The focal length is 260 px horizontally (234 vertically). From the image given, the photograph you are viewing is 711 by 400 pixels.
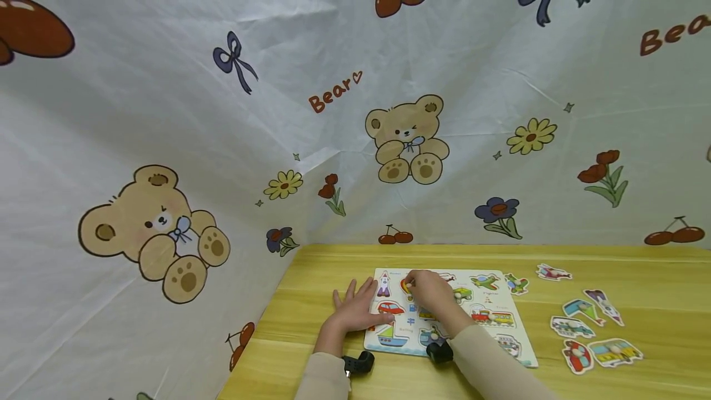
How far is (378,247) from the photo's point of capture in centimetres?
75.8

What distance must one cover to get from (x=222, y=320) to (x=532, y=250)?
2.371 feet

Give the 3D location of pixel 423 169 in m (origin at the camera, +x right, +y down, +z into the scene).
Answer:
(0.167, -0.078, 0.610)

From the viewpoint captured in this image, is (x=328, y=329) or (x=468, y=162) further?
(x=468, y=162)

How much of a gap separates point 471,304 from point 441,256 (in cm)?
16.2

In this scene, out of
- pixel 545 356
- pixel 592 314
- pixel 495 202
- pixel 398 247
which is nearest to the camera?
pixel 545 356

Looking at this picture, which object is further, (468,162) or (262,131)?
(468,162)

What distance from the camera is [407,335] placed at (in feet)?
1.677

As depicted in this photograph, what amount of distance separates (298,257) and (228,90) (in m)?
0.536

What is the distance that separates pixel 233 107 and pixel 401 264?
0.540 metres

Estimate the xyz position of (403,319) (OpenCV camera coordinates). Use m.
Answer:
(0.107, 0.275, 0.543)

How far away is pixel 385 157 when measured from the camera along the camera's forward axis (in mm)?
591

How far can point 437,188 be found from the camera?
0.620 metres

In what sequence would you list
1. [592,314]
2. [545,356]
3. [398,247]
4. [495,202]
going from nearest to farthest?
[545,356] < [592,314] < [495,202] < [398,247]

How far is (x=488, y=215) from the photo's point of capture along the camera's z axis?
25.28 inches

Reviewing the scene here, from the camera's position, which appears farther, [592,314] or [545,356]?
[592,314]

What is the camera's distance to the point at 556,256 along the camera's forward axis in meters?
0.627

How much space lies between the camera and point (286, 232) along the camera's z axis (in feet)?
2.318

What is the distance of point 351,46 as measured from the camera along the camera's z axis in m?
0.532

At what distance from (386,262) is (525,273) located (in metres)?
0.321

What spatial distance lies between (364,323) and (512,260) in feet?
1.313

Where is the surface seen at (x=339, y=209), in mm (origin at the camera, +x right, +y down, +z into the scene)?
(-36, 27, 704)

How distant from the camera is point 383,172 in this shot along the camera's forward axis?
0.622 m
